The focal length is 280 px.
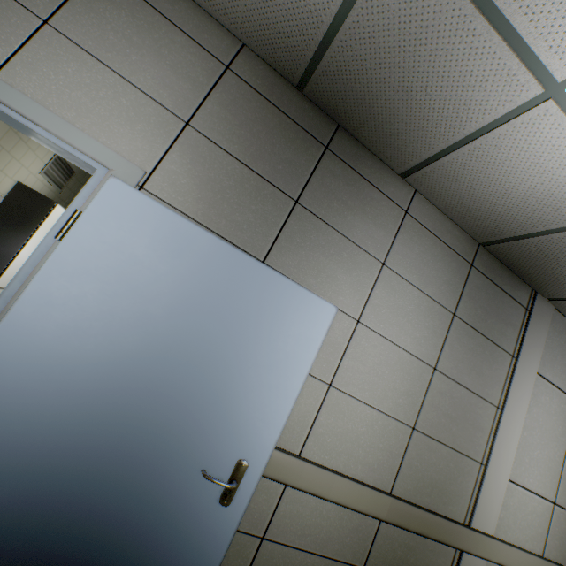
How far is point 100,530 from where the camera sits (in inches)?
50.6

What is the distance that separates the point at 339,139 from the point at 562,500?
155 inches

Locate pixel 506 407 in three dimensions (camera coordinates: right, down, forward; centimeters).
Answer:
(196, 109, 248)

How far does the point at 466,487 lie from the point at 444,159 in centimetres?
256

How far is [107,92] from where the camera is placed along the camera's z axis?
1.57 meters

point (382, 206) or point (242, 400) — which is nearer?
point (242, 400)

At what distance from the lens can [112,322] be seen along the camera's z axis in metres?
1.39

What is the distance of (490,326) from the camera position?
98.9 inches

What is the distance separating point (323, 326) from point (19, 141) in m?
4.88

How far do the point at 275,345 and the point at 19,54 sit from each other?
1999 millimetres

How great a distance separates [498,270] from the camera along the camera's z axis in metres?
2.60

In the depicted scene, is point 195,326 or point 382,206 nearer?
point 195,326

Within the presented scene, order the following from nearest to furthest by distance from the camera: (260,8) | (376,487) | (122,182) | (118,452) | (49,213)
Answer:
(118,452) → (122,182) → (260,8) → (376,487) → (49,213)

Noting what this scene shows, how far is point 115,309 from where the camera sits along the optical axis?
140cm

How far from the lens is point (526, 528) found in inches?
99.3

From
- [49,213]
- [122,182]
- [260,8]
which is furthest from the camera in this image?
[49,213]

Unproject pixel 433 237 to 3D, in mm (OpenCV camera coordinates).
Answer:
(1249, -377, 2344)

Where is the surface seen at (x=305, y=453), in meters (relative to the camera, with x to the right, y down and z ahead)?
(0.15, 1.10, 1.84)

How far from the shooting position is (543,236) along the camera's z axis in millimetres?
2107

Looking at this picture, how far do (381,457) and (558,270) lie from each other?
2101 mm

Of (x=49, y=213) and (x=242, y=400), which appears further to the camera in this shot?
(x=49, y=213)

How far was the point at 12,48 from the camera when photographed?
1.43 metres

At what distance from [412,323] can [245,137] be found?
1.81m
